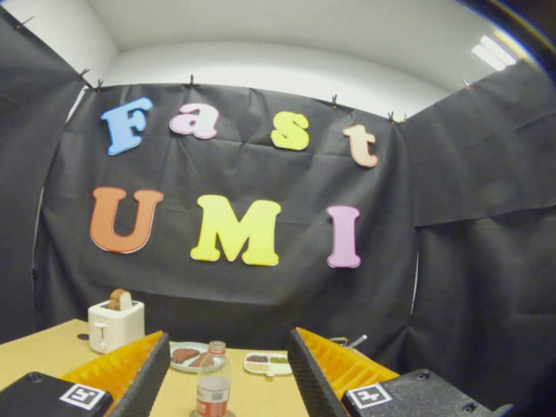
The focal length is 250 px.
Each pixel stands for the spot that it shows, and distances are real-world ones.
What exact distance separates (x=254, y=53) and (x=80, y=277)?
1.775m

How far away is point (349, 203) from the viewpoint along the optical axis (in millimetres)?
1146

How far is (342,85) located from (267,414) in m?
1.844

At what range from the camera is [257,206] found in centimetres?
104.7

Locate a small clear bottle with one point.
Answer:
(213, 388)

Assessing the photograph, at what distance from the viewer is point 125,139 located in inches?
39.43

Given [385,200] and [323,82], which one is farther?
[323,82]

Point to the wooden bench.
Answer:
(13, 360)

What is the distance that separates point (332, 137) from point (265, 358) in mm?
1176

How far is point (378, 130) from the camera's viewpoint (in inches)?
53.42

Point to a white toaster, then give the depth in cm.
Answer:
(115, 324), 49.5 cm

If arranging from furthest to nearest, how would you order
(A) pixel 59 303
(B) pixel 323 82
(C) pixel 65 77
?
1. (B) pixel 323 82
2. (C) pixel 65 77
3. (A) pixel 59 303

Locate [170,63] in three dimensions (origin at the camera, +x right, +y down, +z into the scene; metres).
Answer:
(-0.597, -1.087, 1.243)

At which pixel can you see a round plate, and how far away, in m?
(188,357), 0.594 m

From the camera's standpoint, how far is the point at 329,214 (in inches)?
43.49

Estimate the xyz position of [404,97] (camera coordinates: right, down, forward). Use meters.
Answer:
(0.995, -0.976, 1.554)

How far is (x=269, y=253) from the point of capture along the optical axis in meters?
0.983

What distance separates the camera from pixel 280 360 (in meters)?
0.661

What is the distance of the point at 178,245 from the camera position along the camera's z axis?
2.962 ft

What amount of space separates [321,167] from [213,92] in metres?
0.726

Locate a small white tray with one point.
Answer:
(268,364)

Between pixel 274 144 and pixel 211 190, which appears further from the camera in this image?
pixel 274 144
